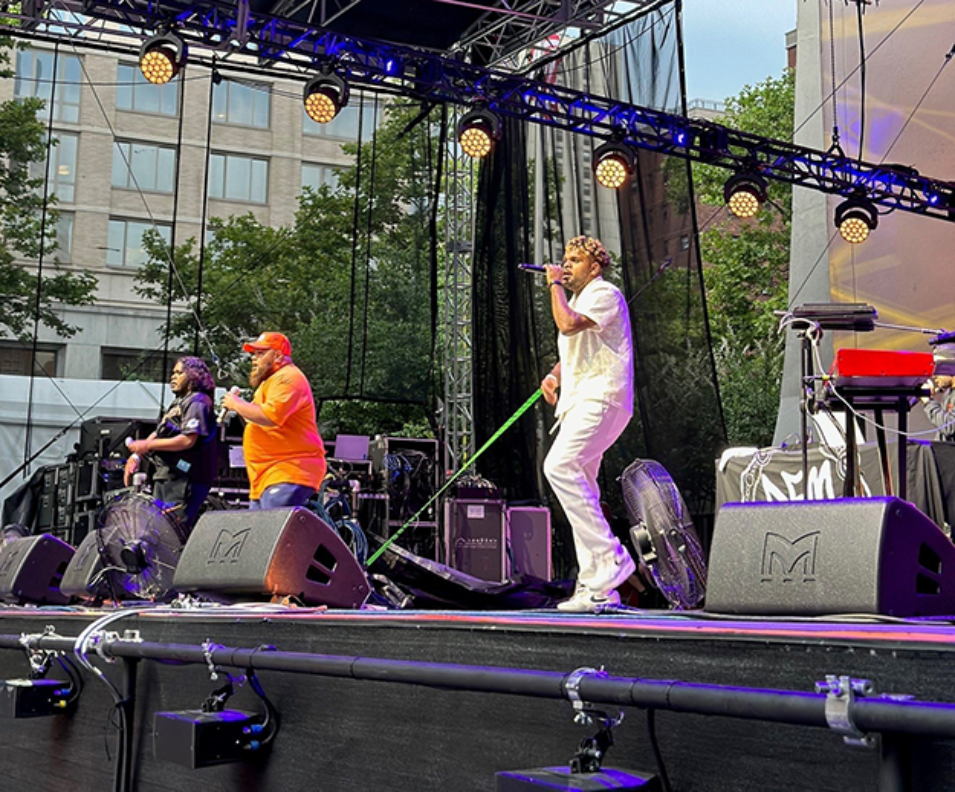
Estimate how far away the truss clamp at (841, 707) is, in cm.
176.5
